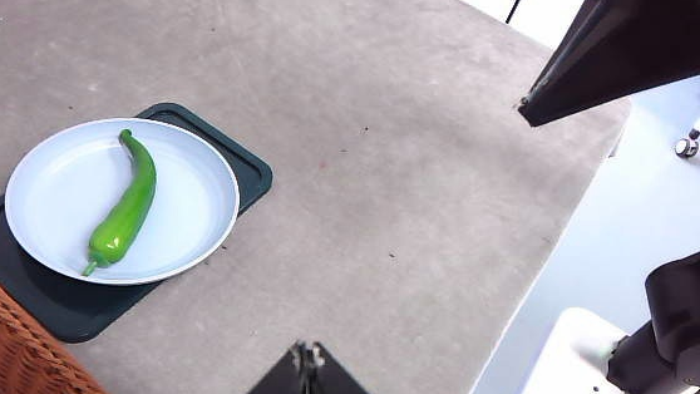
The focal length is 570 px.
Is the plate at column 68, row 182 thinner than 10 cm in width? (yes/no)
Answer: no
How do I get the pepper at column 113, row 236 to the location of the plate at column 68, row 182? Answer in camera directions: left/right, up/down, forward/back. Measure in centimetres.
Answer: 6.2 left, 5.2 up, 5.6 forward
